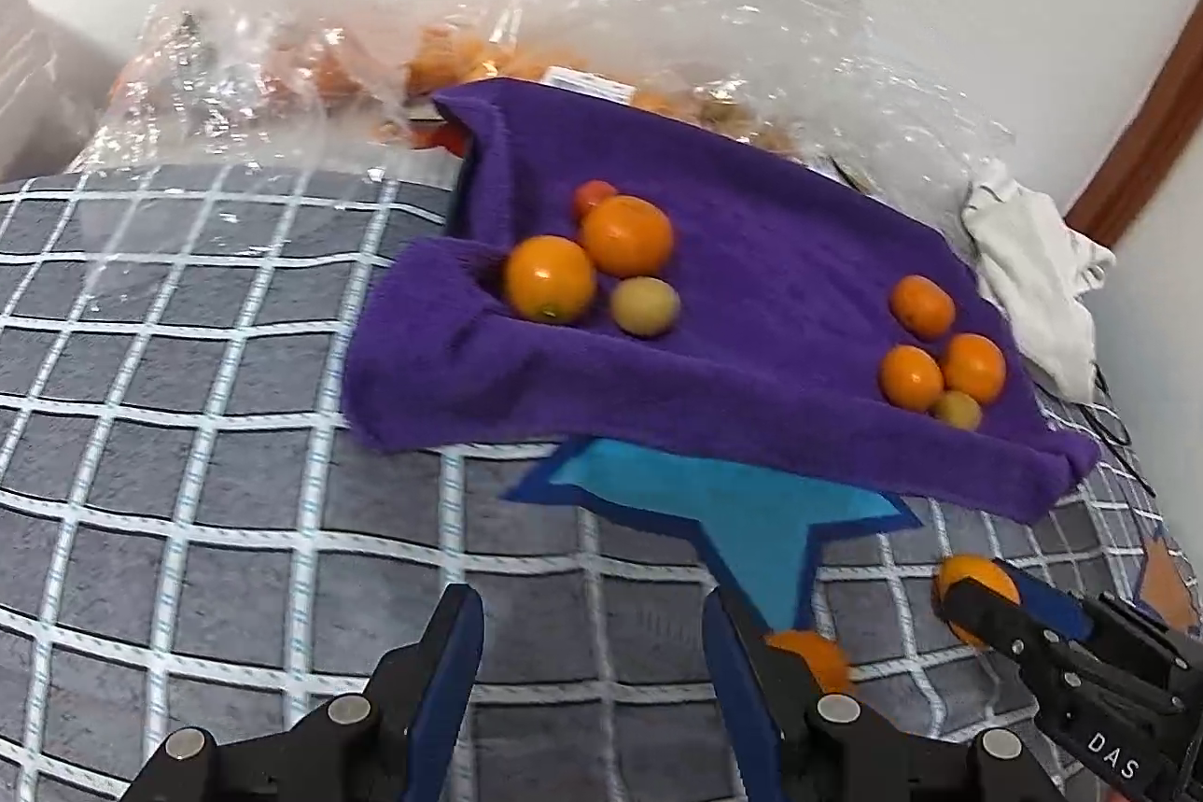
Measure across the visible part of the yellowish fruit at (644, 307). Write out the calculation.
Physical size: about 2.7 cm
Edge pixels: (610, 307), (679, 307)
Apparent size = 679 - 610 = 69 px
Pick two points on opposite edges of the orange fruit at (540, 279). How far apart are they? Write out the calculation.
Physical size: about 3.3 cm
Edge pixels: (504, 279), (595, 279)
Apparent size = 595 - 504 = 91 px
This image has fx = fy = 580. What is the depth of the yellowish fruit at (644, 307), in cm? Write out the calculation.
Distance = focal length * physical size / apparent size = 580 * 2.7 / 69 = 22.7 cm
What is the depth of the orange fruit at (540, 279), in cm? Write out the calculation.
Distance = focal length * physical size / apparent size = 580 * 3.3 / 91 = 21.0 cm
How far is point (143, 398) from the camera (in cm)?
15.0
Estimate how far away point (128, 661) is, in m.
0.109
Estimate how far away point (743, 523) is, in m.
0.197
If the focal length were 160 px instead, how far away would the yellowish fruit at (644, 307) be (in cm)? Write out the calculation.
Distance = focal length * physical size / apparent size = 160 * 2.7 / 69 = 6.3 cm
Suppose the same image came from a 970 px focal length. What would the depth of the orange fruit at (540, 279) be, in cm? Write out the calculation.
Distance = focal length * physical size / apparent size = 970 * 3.3 / 91 = 35.2 cm
